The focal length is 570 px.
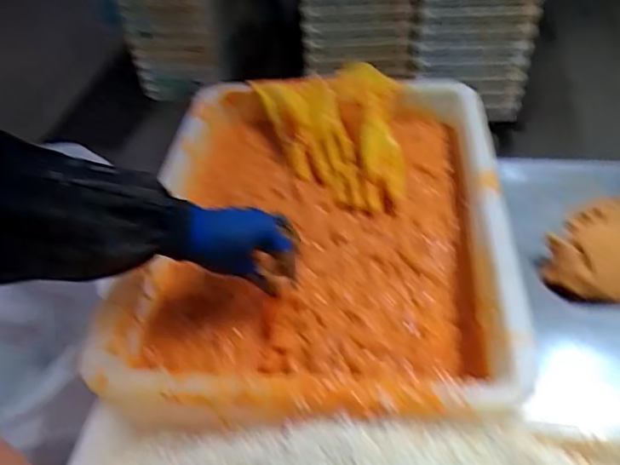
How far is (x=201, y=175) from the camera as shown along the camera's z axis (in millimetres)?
762

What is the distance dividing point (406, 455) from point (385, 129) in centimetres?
47.7

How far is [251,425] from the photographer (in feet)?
1.591

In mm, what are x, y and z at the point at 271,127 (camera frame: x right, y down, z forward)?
(-60, -162, 877)

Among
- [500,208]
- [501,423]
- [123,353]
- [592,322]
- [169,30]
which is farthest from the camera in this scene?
[169,30]

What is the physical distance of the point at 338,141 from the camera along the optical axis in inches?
31.84

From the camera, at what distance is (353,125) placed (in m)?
0.799

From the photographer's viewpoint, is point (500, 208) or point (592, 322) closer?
point (592, 322)

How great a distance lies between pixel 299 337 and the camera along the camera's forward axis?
0.598 meters

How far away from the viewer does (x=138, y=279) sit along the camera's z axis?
58.9cm

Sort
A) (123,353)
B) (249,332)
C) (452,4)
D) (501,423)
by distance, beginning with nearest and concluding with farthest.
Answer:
(501,423), (123,353), (249,332), (452,4)

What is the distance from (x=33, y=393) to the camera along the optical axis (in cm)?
66.6

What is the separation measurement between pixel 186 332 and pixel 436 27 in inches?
66.77

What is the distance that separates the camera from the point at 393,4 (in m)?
1.907

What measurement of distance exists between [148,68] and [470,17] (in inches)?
53.97

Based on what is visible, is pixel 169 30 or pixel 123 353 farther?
pixel 169 30

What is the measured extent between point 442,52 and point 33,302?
64.70 inches

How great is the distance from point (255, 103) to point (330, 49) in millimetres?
1284

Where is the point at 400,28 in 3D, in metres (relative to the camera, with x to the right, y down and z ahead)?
(0.311, -0.700, 1.957)

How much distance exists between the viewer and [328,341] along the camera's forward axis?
0.588 m

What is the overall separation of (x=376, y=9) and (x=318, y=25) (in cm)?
20.2

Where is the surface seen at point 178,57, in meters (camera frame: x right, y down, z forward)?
(-0.544, -0.723, 2.357)

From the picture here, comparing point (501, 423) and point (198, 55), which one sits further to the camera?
point (198, 55)
